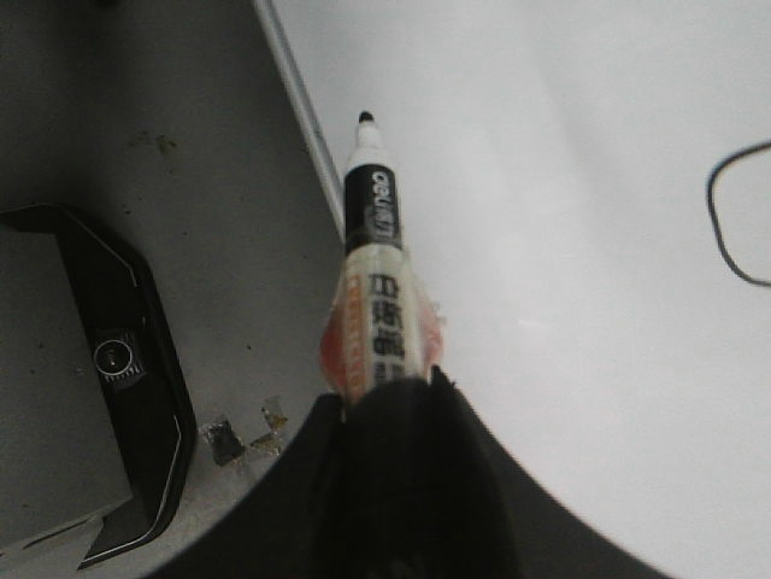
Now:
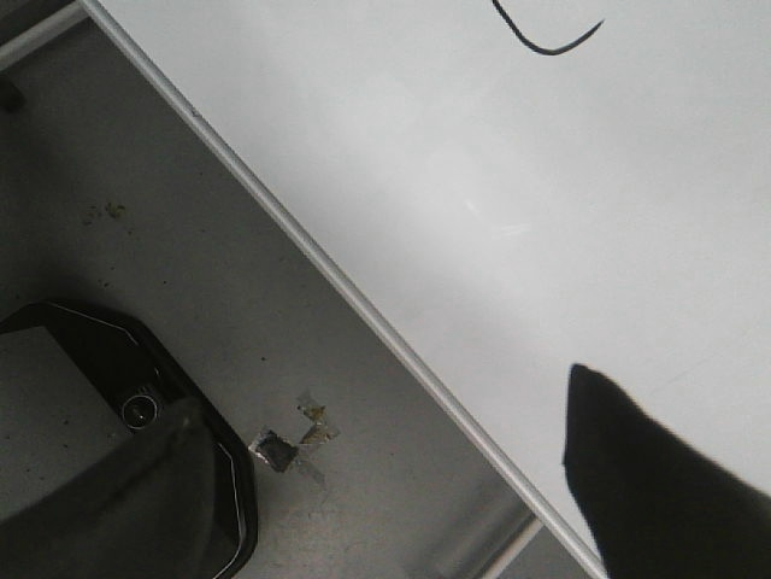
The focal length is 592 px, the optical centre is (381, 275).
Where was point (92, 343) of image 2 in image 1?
[93, 268]
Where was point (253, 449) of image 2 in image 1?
[202, 431]
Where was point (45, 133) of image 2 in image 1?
[129, 41]
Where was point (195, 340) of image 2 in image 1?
[190, 302]
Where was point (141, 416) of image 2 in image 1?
[113, 363]
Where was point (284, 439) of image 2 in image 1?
[236, 435]
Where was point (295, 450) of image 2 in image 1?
[242, 450]
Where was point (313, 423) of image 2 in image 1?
[270, 431]
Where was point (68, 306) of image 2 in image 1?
[84, 222]
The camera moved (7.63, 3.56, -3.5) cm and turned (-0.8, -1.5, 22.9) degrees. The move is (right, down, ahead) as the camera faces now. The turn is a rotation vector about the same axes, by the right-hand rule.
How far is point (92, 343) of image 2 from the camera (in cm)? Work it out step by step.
Same point in image 1: (93, 268)
Lens distortion: small
Without the rotation = (93, 268) rotated by (0.8, 1.5, -22.9) degrees = (130, 368)
Disparity in x = 130 - 92 = 38 px
Pixels from centre = 130 - 381 = -251 px
Depth = (focal length * move right - pixels from centre * move ahead) / disparity = (592 * 7.63 - (-251) * (-3.5)) / 38 = (4516.96 - 878.5) / 38 = 3638.46 / 38 = 95.7 cm
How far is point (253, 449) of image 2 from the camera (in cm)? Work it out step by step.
Same point in image 1: (202, 431)
Lens distortion: small
Without the rotation = (202, 431) rotated by (0.8, 1.5, -22.9) degrees = (291, 475)
Disparity in x = 291 - 253 = 38 px
Pixels from centre = 291 - 381 = -90 px
Depth = (focal length * move right - pixels from centre * move ahead) / disparity = (592 * 7.63 - (-90) * (-3.5)) / 38 = (4516.96 - 315) / 38 = 4201.96 / 38 = 110.6 cm
